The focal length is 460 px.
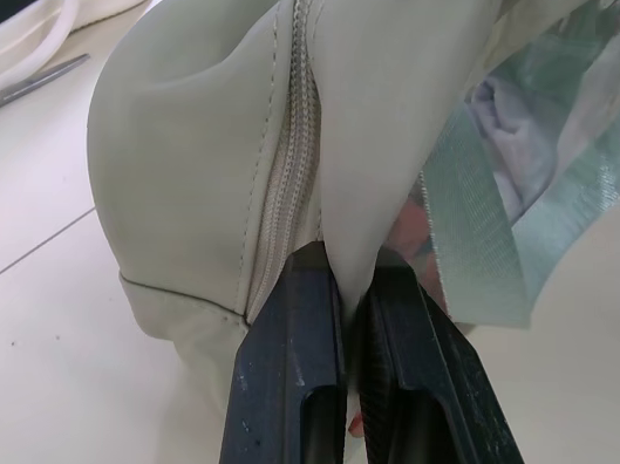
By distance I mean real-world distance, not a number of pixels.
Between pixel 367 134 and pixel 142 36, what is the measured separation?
0.063m

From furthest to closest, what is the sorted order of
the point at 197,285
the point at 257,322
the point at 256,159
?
the point at 197,285
the point at 256,159
the point at 257,322

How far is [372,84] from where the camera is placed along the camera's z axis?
7.5 cm

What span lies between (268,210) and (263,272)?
17 mm

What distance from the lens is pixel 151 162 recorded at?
10.6cm

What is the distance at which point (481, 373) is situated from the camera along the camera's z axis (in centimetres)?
6.5

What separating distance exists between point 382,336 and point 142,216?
7.3 centimetres

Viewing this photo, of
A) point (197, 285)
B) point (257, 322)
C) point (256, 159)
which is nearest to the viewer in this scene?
point (257, 322)

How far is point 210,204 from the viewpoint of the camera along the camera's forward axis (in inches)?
4.23

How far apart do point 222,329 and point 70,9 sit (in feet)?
1.143

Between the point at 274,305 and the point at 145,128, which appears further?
the point at 145,128

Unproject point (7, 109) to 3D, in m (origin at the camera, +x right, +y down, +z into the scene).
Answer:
(-0.224, -0.091, 0.332)

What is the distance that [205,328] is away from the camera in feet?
0.432

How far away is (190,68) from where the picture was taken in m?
0.100

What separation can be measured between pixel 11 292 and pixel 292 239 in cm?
19.6

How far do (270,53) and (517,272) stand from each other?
8.1cm

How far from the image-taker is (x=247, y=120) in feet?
0.314

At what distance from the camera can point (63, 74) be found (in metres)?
0.359

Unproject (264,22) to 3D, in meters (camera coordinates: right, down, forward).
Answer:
(-0.009, -0.042, 0.091)

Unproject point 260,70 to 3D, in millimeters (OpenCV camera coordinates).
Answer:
(-10, -32, 90)

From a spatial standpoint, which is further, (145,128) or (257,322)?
(145,128)

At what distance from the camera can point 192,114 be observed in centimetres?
9.9

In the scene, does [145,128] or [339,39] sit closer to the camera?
[339,39]
